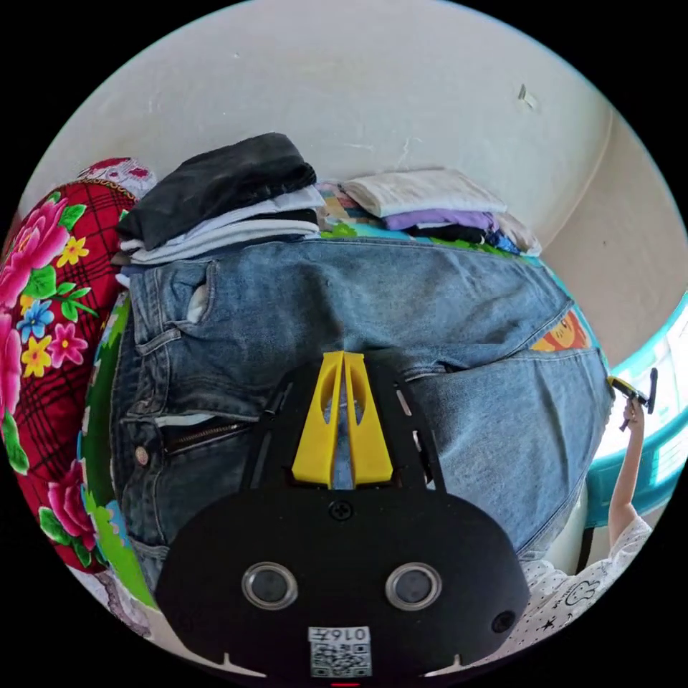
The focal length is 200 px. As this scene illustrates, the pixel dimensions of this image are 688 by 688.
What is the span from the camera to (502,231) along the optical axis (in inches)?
20.86

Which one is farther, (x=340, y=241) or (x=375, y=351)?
(x=340, y=241)

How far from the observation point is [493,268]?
0.478 m

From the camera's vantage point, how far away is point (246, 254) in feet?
0.994

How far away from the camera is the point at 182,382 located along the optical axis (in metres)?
0.206

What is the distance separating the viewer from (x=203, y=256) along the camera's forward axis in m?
0.297

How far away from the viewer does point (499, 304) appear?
0.383 metres

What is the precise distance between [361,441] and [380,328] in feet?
0.808

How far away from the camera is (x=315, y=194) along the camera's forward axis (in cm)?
31.5

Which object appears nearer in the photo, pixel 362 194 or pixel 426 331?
pixel 426 331

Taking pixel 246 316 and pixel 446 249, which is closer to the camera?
pixel 246 316

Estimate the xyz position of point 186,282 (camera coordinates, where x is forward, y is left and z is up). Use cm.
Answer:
(24.1, 24.4, 10.6)

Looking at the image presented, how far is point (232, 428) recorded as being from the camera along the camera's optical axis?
0.615ft

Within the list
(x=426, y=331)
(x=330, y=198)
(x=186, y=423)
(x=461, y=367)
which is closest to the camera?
(x=186, y=423)

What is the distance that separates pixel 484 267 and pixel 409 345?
15.95 inches

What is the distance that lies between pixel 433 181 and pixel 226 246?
663 mm

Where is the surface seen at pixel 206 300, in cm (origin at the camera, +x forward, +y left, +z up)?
(25.5, 20.9, 7.6)

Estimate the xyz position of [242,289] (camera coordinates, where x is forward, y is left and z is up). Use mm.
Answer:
(281, 161, 96)

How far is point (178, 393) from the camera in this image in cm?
19.6

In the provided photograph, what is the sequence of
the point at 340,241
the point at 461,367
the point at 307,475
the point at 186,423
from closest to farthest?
the point at 307,475 < the point at 186,423 < the point at 461,367 < the point at 340,241

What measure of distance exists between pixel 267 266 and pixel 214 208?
138 mm

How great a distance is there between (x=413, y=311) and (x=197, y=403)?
1.132 feet

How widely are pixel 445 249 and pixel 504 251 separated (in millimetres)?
398
